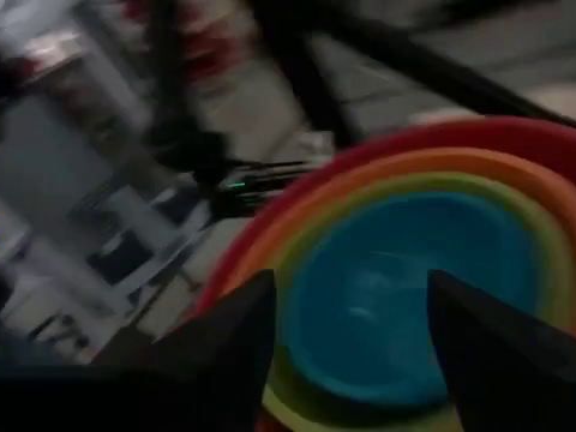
**Question:** Locate a blue bowl and estimate the distance from the camera (mm).
**Answer:** (409, 294), 215 mm

**Question:** What's the depth to the spot at (345, 287) in mm?
**Answer:** 228

